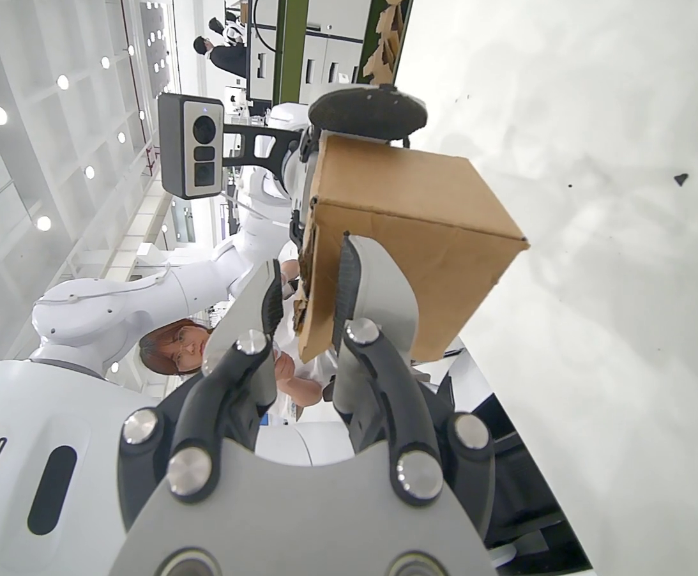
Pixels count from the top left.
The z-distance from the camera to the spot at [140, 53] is 482.3 cm.
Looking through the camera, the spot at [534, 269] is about 30.5 cm away.
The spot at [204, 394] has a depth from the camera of 6.9 cm.
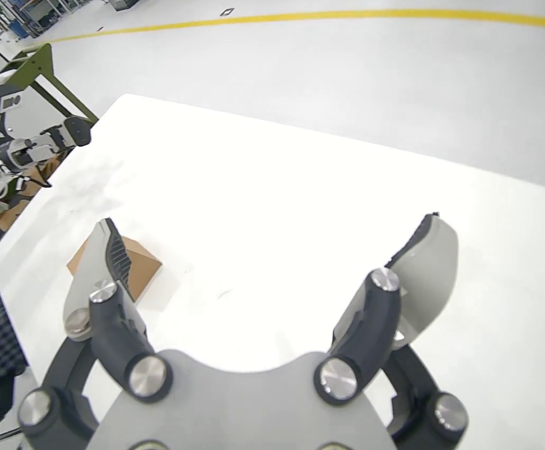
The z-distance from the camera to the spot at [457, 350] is 25.6 cm.
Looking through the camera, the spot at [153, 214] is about 45.3 cm away.
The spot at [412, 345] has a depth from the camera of 26.9 cm.
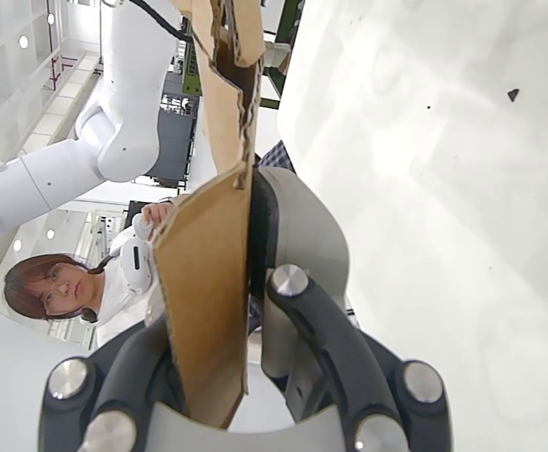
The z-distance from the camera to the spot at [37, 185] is 47.3 cm.
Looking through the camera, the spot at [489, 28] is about 23.3 cm away.
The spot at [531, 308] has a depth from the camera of 21.0 cm.
